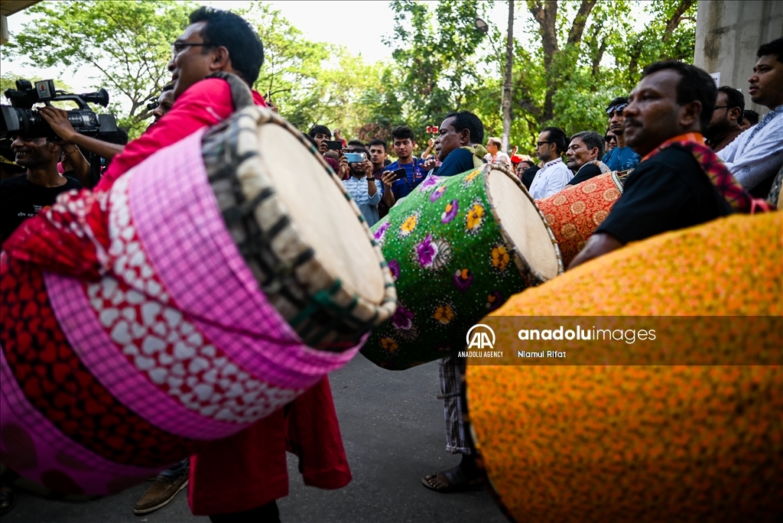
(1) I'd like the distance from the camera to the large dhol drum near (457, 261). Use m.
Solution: around 3.01 m
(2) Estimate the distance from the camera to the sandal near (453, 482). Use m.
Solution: around 3.77 m
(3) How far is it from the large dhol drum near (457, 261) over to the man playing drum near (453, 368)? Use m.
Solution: around 0.82 m
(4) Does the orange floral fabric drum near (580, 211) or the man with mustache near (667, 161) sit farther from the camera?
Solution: the orange floral fabric drum
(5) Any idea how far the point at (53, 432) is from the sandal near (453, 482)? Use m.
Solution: around 1.95 m
